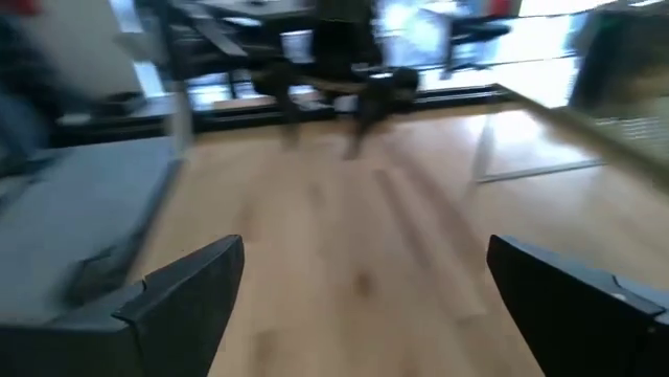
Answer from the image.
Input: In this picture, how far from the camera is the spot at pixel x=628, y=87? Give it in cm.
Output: roughly 30.3 centimeters
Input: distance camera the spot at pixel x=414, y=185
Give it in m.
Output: roughly 0.507 meters
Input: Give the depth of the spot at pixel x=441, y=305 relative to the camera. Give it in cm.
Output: roughly 33.4 centimeters
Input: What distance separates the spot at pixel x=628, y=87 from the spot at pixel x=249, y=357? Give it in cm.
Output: roughly 41.8 centimeters
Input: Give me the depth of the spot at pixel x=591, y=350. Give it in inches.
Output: roughly 2.7 inches
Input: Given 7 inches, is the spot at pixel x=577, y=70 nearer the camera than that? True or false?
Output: false
